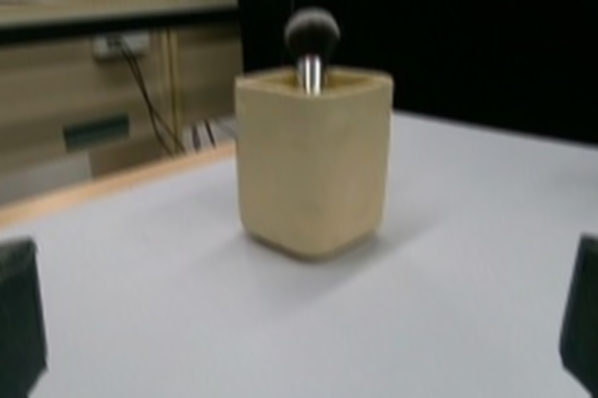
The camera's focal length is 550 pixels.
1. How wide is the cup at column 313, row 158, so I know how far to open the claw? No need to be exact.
10cm
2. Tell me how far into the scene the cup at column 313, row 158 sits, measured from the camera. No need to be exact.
32cm
